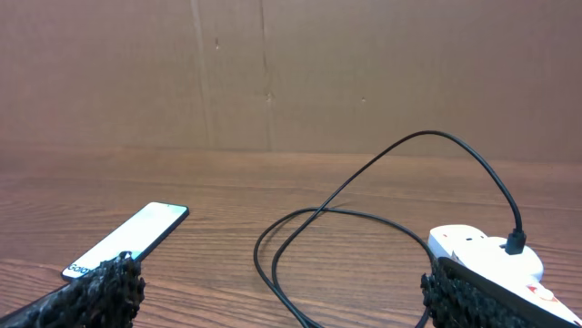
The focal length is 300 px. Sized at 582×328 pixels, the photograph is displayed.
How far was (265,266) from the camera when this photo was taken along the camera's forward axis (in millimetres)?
349

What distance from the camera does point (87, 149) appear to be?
0.729 meters

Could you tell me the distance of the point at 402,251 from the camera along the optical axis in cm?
35.9

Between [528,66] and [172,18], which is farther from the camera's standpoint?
[172,18]

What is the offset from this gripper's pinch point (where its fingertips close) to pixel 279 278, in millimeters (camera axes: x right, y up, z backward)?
(-10, -95, -236)

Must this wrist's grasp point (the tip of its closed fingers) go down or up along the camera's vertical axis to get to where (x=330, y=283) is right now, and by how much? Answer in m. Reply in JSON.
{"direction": "down", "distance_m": 0.097}

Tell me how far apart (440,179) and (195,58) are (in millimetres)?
533

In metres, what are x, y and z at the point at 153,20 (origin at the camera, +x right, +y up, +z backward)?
(-0.278, 0.292, -0.602)

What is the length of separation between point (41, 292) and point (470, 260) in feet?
1.483

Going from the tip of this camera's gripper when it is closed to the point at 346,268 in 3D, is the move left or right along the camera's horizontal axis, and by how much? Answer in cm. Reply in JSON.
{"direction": "right", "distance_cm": 6.7}

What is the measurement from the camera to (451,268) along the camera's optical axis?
8.4 centimetres

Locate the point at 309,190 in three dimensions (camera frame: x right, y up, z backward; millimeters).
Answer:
(36, -48, -500)

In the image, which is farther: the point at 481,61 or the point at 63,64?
the point at 63,64

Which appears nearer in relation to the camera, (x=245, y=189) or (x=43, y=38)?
(x=245, y=189)

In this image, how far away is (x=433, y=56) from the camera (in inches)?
20.87

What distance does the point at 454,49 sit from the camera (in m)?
0.519

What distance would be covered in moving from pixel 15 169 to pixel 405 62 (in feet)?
2.762

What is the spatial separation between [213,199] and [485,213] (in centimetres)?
41.3

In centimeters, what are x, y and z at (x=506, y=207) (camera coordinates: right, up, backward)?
(32.1, -6.6, -43.1)

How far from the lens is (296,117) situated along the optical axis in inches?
24.56

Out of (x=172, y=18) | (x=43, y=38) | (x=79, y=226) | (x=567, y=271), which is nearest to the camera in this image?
(x=567, y=271)

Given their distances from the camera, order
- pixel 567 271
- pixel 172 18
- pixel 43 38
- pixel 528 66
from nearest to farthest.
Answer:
1. pixel 567 271
2. pixel 528 66
3. pixel 172 18
4. pixel 43 38

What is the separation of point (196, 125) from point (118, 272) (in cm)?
62.8

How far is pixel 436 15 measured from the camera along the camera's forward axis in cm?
50.4

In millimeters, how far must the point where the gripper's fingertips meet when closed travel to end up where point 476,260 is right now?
253

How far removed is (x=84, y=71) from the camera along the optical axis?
0.678 meters

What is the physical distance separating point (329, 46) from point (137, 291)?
1.796 ft
